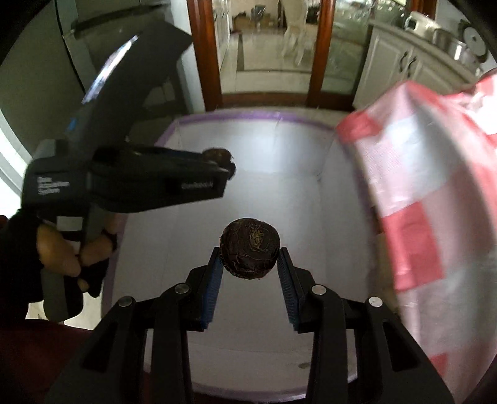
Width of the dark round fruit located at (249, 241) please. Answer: Roughly 3.5 cm
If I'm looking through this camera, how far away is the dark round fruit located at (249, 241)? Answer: Roughly 11.0 cm
